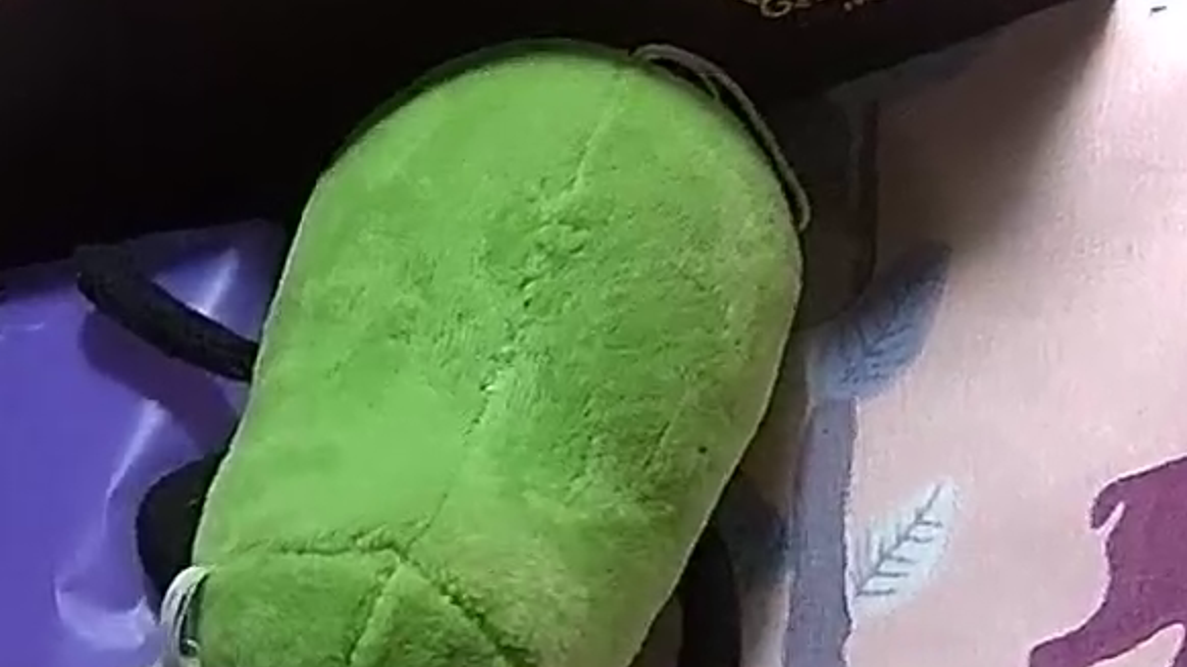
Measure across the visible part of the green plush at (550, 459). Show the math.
Physical size ≈ 6.6 cm
Opposite edges: (259, 347), (710, 521)
Size in pixels = sqrt((710 - 259)^2 + (521 - 347)^2) = 483 px
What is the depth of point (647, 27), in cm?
25.2
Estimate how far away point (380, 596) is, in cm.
16.7
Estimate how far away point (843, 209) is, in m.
0.267
